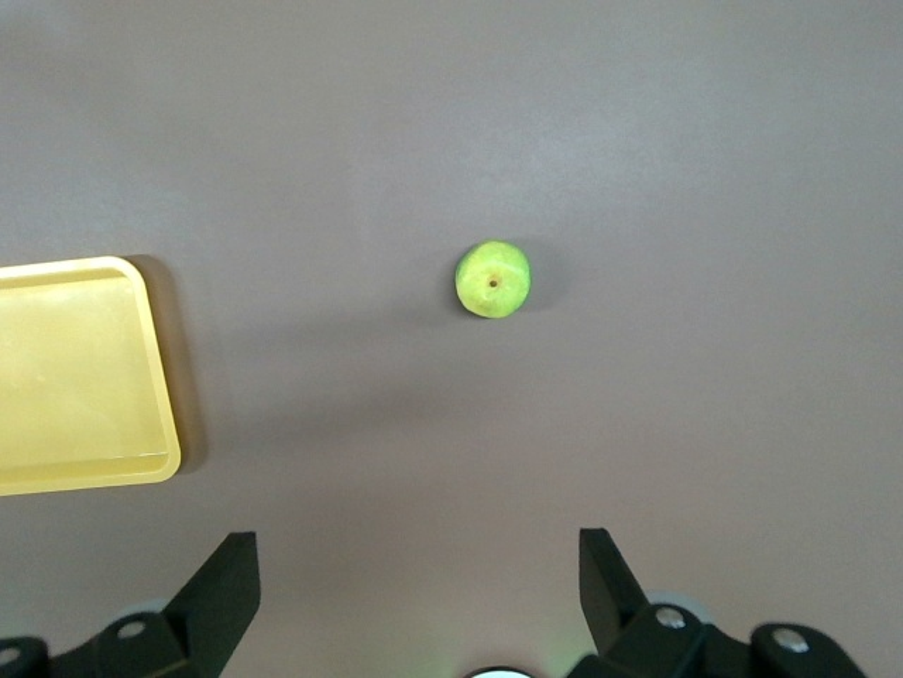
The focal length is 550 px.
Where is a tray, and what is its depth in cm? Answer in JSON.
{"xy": [86, 410], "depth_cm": 64.4}
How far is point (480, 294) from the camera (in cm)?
53.7
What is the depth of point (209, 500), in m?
0.667
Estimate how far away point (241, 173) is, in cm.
58.8
